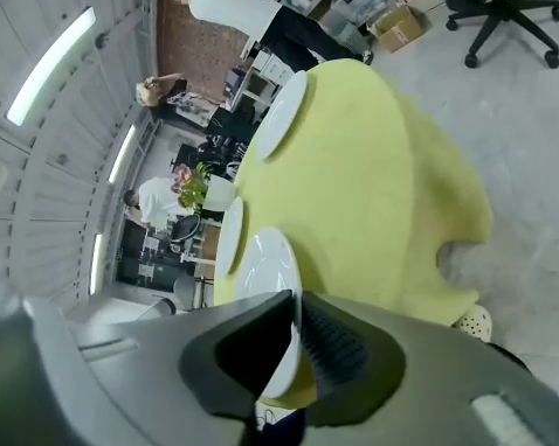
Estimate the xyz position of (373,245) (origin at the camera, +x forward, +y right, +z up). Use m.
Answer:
(0.083, 0.048, -0.012)

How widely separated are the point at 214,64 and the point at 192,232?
2.752 meters

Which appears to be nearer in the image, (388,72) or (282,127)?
(282,127)

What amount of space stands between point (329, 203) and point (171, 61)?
407.9 centimetres

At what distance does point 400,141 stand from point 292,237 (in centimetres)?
10.9

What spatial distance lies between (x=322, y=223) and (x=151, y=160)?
546.9cm

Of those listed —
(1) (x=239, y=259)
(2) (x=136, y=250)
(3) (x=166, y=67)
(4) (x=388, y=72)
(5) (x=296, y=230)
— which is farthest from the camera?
(2) (x=136, y=250)

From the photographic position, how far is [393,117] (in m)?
0.081

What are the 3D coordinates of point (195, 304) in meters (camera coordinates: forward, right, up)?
(2.292, -1.171, -1.137)

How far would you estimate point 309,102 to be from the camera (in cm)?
18.1

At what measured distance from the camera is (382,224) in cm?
8.1

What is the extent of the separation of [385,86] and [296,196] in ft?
0.377

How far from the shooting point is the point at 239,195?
1.259 ft

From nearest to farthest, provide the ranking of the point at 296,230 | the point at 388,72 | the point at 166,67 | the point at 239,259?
1. the point at 296,230
2. the point at 239,259
3. the point at 388,72
4. the point at 166,67

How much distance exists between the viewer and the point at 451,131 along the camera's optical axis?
474 mm

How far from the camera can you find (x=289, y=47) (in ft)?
3.270

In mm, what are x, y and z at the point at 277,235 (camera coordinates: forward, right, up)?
(151, -2, -11)

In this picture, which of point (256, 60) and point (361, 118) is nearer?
point (361, 118)

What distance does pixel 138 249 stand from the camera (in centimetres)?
437.5

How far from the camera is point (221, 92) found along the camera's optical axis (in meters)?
2.880

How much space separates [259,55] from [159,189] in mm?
1928

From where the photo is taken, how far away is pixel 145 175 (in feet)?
13.166
